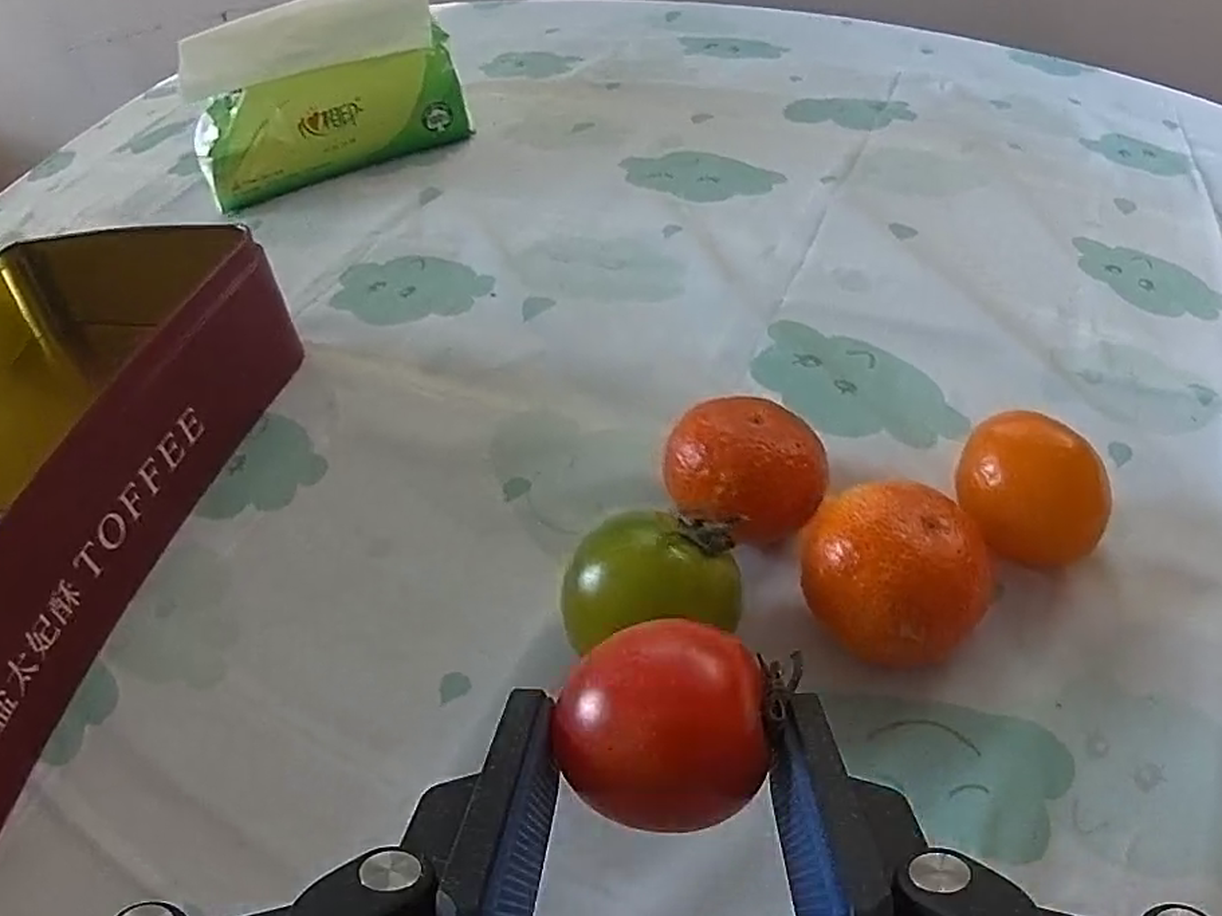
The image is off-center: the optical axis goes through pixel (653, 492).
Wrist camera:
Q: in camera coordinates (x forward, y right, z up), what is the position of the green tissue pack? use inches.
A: (13.1, -6.3, 7.8)
